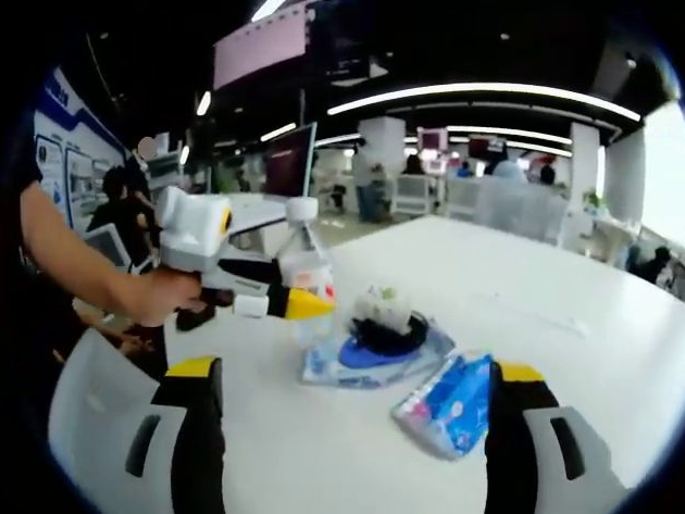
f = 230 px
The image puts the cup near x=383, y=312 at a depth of 32 cm.
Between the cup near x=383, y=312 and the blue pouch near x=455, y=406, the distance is 17 cm.
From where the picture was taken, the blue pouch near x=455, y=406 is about 19 cm away.
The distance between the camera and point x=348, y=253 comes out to 69 cm.
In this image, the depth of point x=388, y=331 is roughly 33 cm.
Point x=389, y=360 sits 29 cm from the camera.
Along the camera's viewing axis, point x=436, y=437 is 17 cm out.
